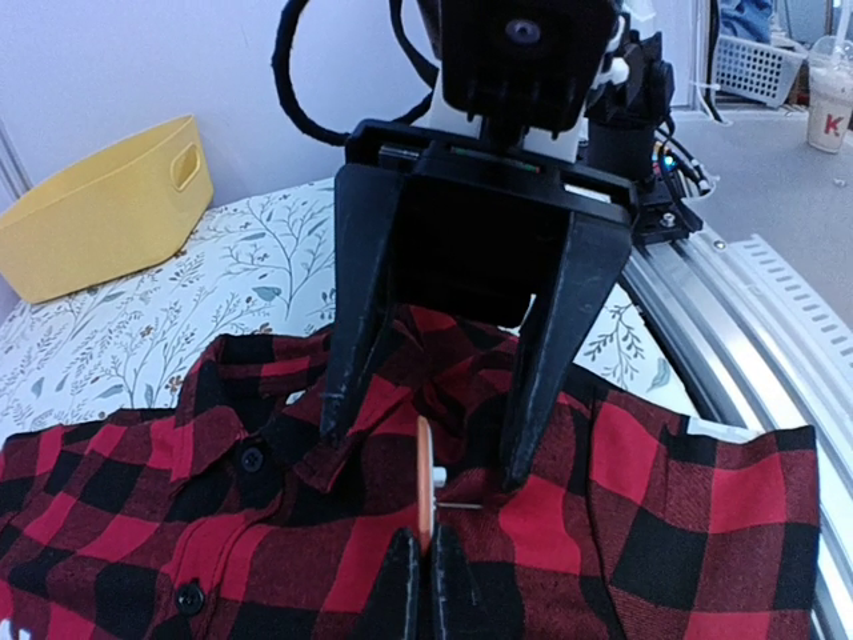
Which side edge, left or right, could the clothing @ [205, 519] reach with the shorter sideways trip?
(a) left
(b) right
Answer:
a
Turning the photo upside down by flipping it top to bottom, on which side would the yellow bin @ [120, 212] appear, right or left?
(a) left
(b) right
Answer:
a
